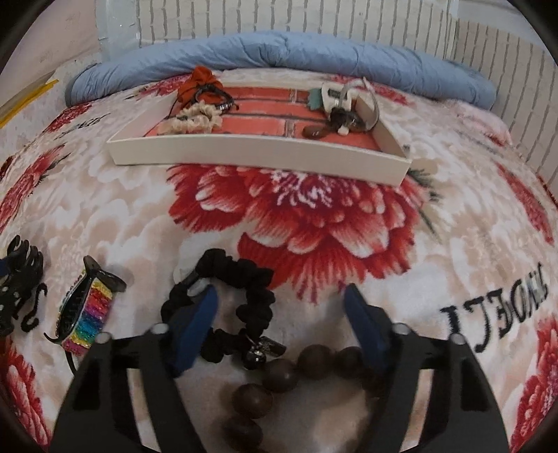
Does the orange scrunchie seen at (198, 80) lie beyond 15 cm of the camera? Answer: yes
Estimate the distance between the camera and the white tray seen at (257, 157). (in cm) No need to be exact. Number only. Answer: 19
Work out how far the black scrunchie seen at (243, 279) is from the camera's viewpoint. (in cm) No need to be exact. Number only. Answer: 12
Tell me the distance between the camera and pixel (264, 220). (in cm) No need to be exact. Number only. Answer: 16
